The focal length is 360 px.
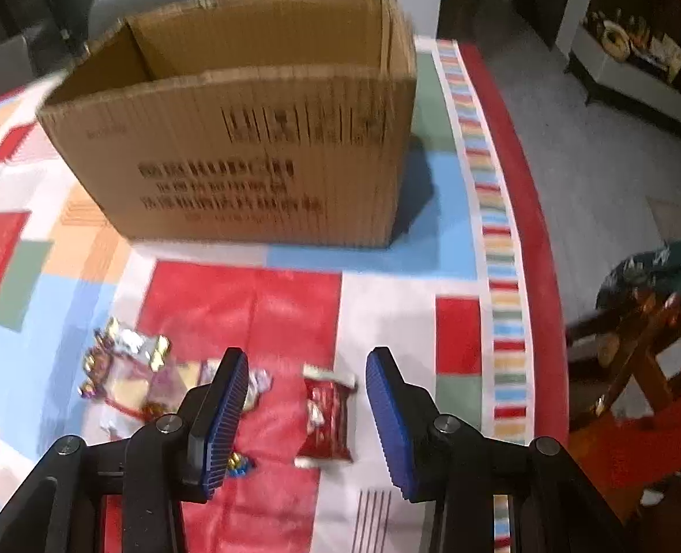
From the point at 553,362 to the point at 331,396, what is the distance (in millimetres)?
169

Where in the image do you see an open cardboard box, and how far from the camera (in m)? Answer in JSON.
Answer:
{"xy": [244, 135], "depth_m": 0.170}

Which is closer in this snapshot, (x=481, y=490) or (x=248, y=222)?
(x=481, y=490)

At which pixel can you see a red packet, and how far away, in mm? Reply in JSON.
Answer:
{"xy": [328, 417], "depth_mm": 203}

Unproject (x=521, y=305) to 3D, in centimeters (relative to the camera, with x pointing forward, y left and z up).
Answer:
(25.3, -14.2, -2.4)

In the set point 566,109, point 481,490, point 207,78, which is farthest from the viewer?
point 566,109

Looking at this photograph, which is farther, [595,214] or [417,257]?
[595,214]

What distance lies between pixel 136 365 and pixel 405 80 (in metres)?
0.250

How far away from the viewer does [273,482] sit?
200mm

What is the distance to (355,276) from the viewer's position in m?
0.265

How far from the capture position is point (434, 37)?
3.525 ft

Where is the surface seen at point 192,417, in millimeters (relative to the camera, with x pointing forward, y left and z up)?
(82, 38, -37)

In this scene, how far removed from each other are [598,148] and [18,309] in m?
2.101

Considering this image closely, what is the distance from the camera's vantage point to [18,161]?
0.342 m

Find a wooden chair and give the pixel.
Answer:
[659, 354]

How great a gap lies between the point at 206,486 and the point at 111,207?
0.242 metres

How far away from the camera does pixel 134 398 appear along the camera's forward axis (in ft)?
0.694

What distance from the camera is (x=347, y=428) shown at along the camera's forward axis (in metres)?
0.217

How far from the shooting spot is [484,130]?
0.339 metres

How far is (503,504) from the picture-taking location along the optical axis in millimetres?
189
